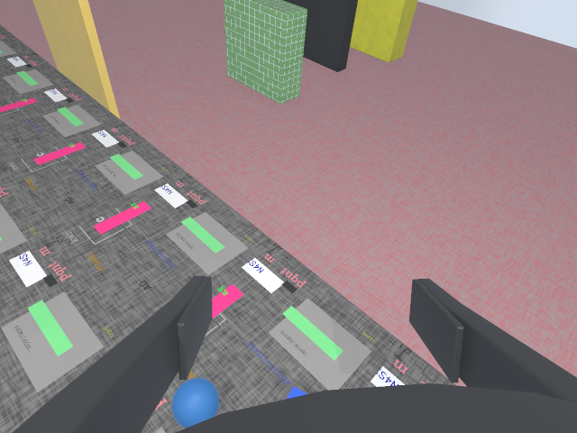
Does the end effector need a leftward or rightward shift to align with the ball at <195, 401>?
left

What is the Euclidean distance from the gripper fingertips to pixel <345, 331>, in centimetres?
31

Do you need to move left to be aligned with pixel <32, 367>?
yes

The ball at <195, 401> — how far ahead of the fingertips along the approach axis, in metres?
0.16

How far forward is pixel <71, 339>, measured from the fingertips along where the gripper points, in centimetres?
24

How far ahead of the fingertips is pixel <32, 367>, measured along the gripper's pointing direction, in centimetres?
21

